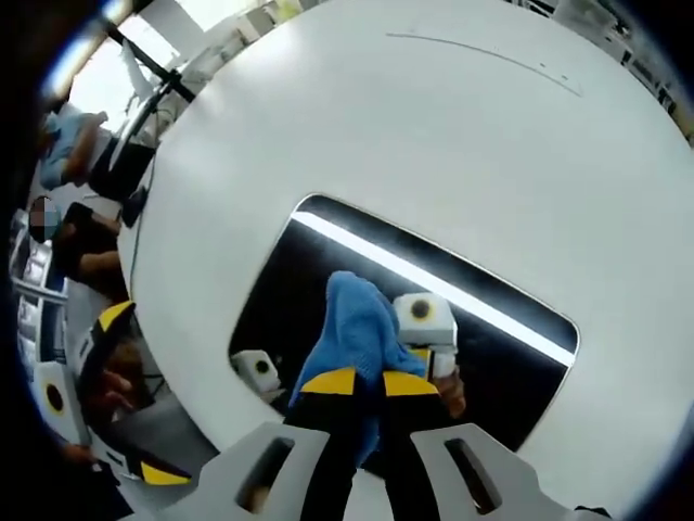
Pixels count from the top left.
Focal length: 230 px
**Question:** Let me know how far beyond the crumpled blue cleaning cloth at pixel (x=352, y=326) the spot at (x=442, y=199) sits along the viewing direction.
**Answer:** roughly 3.5 centimetres

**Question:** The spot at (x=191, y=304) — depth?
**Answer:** roughly 19.0 centimetres

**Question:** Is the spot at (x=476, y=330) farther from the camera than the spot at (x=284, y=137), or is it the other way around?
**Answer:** the spot at (x=284, y=137)

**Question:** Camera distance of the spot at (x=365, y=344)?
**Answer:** roughly 10.7 centimetres

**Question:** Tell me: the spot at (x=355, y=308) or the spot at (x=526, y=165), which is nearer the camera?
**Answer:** the spot at (x=355, y=308)

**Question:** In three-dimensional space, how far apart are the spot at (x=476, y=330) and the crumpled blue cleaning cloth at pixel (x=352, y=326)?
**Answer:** roughly 7.4 centimetres

